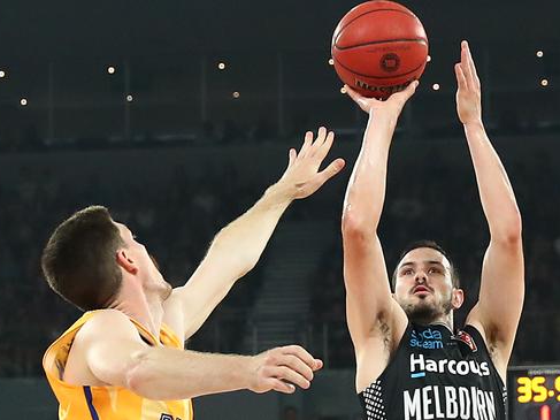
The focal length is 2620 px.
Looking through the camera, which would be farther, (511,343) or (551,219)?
(551,219)

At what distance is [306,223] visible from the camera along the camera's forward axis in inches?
1454

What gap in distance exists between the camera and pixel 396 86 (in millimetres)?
10789

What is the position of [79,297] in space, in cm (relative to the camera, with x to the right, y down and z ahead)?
(-59, 26, 776)

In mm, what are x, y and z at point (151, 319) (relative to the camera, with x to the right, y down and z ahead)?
(-401, 340, 8149)

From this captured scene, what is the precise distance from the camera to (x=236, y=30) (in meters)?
37.0

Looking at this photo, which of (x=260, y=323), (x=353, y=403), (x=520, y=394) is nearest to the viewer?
(x=520, y=394)

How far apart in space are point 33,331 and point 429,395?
1965cm

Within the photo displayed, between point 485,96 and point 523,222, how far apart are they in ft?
6.45

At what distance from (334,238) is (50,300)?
16.1 feet

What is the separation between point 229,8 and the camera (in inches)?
1446

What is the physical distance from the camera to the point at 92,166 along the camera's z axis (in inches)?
1484

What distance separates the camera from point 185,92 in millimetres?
36939

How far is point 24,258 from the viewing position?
3553 cm

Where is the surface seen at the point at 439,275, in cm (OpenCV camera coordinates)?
(65, 27, 1073)

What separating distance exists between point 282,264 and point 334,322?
4994 mm

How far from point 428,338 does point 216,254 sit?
912mm

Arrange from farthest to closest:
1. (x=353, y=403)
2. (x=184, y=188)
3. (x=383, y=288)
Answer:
(x=184, y=188) > (x=353, y=403) > (x=383, y=288)

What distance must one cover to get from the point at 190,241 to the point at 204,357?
29387 millimetres

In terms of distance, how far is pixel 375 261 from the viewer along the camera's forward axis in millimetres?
10007

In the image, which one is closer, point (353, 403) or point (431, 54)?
point (353, 403)

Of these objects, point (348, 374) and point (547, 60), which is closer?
point (348, 374)

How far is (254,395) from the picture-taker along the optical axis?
24172 mm
